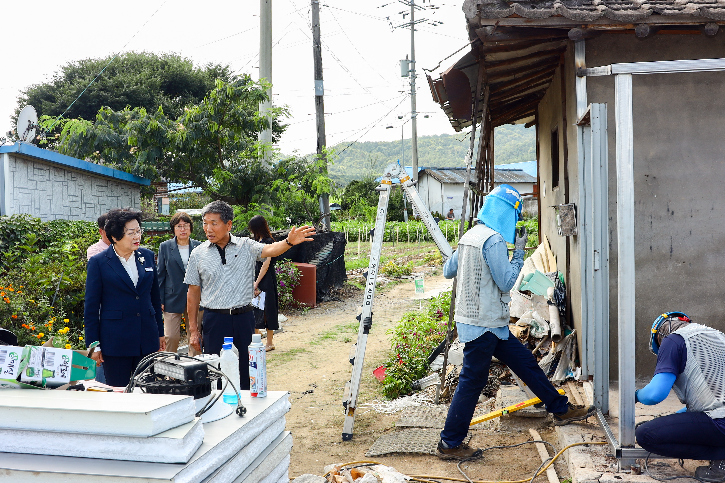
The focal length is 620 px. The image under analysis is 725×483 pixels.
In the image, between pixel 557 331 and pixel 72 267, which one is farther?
pixel 72 267

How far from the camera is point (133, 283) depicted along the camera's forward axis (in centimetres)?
455

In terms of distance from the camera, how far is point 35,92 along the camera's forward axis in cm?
2676

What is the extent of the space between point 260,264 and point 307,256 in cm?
529

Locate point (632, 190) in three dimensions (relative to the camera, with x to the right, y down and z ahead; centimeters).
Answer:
(160, -30, 356)

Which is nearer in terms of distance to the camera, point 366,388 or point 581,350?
point 581,350

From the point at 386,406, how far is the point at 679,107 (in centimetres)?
392

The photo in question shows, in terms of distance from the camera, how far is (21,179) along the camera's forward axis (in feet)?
35.4

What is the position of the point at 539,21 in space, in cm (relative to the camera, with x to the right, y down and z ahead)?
(137, -170, 470)

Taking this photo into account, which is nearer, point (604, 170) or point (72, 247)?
point (604, 170)

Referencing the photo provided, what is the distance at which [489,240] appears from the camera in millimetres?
4535

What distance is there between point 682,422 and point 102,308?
3895 millimetres

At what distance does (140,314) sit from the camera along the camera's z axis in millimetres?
4590

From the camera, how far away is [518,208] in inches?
189

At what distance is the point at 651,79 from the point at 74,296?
24.6 feet

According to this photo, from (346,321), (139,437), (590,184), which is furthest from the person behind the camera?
(346,321)

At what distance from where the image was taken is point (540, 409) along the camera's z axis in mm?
5110

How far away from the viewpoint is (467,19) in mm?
4794

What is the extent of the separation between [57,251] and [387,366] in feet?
17.3

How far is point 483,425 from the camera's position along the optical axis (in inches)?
211

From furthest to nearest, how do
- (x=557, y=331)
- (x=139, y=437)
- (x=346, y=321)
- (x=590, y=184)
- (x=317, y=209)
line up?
1. (x=317, y=209)
2. (x=346, y=321)
3. (x=557, y=331)
4. (x=590, y=184)
5. (x=139, y=437)

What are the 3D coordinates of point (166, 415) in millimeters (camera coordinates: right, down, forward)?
(-635, 565, 2049)

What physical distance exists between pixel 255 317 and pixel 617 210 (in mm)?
4622
